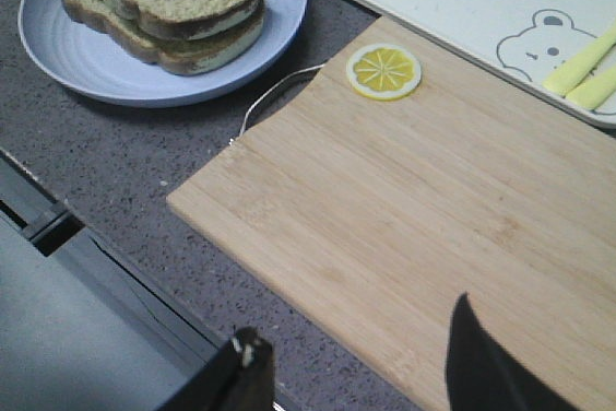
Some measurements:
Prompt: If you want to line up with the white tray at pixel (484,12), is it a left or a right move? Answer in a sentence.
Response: With the gripper as reference, the white tray at pixel (484,12) sits to the right.

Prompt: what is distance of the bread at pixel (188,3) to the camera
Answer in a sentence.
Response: The camera sees the bread at pixel (188,3) at a depth of 39.6 centimeters.

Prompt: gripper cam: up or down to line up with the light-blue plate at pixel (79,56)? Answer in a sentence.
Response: To aim directly at the light-blue plate, the end effector must shift, in its own camera frame, up.

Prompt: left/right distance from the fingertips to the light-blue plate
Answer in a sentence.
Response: Lining my fingers up with the light-blue plate takes a sideways move of 22.1 centimeters left.

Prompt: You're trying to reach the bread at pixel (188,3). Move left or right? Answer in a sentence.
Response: Relative to the gripper, the bread at pixel (188,3) is on the left.

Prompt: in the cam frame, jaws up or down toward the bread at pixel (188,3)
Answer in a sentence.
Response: From the wrist cam's viewpoint, getting the tool on the bread at pixel (188,3) means going up.

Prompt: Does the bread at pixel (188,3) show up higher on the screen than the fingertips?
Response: Yes.

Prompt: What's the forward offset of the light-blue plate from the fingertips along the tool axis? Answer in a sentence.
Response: Projected onto the approach axis, the distance from the fingertips to the light-blue plate comes to 35.5 centimeters.

